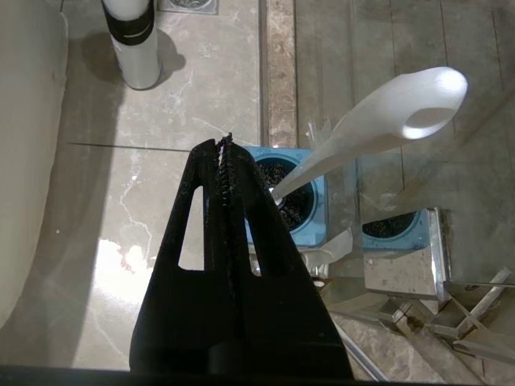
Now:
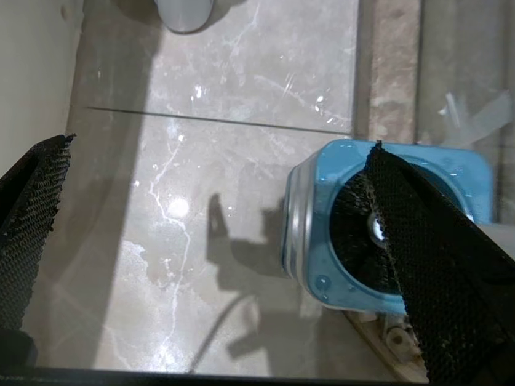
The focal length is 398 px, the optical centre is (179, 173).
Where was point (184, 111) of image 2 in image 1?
[143, 144]
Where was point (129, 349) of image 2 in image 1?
[108, 323]
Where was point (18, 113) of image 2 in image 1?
[27, 143]
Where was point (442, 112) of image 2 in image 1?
[307, 134]
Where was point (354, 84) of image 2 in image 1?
[260, 122]
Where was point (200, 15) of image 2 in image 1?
[152, 77]
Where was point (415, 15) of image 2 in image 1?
[292, 76]
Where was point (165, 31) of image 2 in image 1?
[127, 88]
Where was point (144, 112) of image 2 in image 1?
[114, 145]
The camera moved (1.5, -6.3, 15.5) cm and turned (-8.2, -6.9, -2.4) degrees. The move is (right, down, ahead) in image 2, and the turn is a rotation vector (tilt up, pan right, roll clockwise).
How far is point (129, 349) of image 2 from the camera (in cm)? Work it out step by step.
Same point in image 1: (108, 323)
Lens distortion: small
Without the rotation = (108, 323) rotated by (8.2, 6.9, 2.4) degrees = (154, 257)
Disparity in y = 257 - 349 = -92 px
Pixels from centre = 257 - 173 = 84 px
Depth = (focal length * move down - pixels from centre * move ahead) / disparity = (398 * (-6.3) - 84 * 15.5) / (-92) = (-2507.4 - 1302) / (-92) = -3809.4 / (-92) = 41.4 cm
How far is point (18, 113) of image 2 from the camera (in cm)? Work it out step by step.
Same point in image 1: (27, 143)
Lens distortion: small
Without the rotation = (27, 143) rotated by (8.2, 6.9, 2.4) degrees = (80, 82)
Disparity in x = 80 - 18 = 62 px
Pixels from centre = 80 - 179 = -99 px
Depth = (focal length * move right - pixels from centre * move ahead) / disparity = (398 * 1.5 - (-99) * 15.5) / 62 = (597 - (-1534.5)) / 62 = 2131.5 / 62 = 34.4 cm
